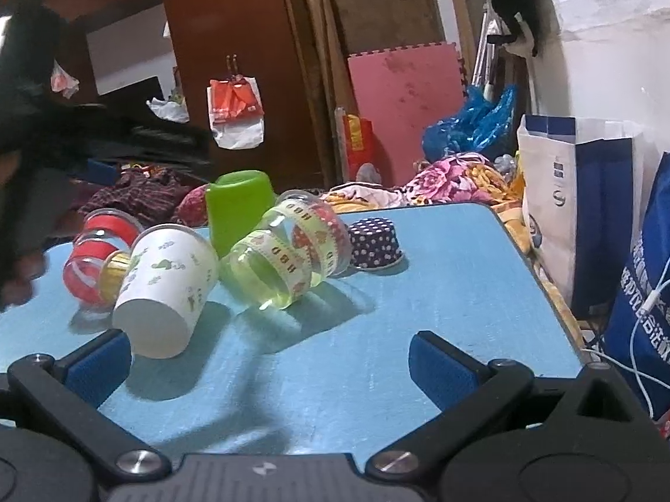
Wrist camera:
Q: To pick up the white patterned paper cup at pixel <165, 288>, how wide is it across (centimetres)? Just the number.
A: 5.6
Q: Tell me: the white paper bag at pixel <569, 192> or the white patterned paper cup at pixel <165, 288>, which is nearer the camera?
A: white patterned paper cup
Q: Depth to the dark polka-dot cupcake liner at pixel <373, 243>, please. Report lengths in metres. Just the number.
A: 0.338
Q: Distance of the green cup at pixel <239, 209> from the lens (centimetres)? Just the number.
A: 35.8
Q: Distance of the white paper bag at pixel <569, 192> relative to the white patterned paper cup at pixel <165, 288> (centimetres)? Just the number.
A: 65.4
